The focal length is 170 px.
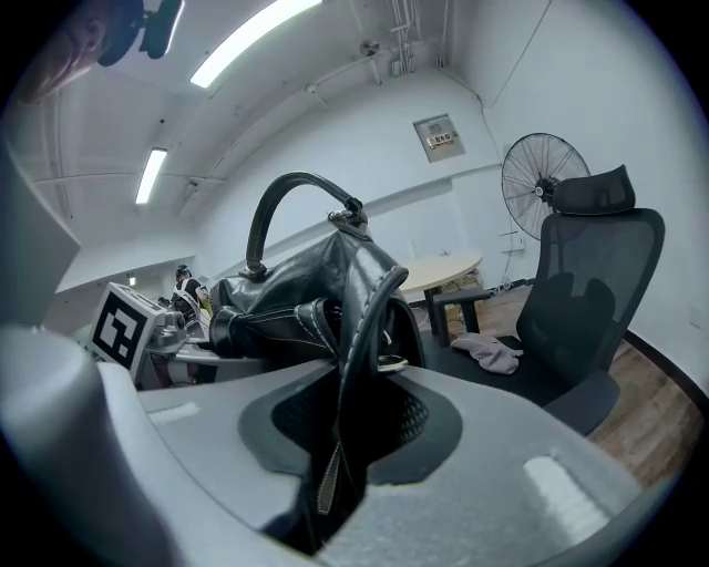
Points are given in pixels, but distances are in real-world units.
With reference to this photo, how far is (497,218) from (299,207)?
237.6 cm

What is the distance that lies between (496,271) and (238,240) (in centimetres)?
382.0

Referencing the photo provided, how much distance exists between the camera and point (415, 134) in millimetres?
1417

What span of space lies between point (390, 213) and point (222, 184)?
3.09 m

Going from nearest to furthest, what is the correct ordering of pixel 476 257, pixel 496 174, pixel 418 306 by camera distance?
pixel 476 257 → pixel 496 174 → pixel 418 306

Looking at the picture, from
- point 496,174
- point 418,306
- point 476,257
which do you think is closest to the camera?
point 476,257

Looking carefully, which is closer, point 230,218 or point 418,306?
point 418,306

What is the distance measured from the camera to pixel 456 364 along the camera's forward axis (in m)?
0.54

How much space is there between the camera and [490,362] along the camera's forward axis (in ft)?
1.43

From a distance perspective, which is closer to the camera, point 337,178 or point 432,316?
point 432,316

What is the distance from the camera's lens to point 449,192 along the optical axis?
1.58m

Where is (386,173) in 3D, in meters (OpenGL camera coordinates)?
(0.345, 1.198, -1.640)

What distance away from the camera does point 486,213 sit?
144.3 cm

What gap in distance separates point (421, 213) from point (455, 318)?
47.38 inches

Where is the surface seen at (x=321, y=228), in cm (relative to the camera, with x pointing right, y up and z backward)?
(-44.1, 71.3, -216.0)

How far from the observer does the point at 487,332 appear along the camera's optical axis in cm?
116.0

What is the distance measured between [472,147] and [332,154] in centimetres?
159.5

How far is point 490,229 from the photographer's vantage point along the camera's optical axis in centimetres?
147.7

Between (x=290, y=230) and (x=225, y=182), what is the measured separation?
6.087ft

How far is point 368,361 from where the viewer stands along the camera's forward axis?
7.8 cm

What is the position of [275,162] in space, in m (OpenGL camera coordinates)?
(-1.147, 1.730, -1.980)

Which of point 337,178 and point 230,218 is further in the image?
point 230,218

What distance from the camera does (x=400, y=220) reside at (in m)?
1.85
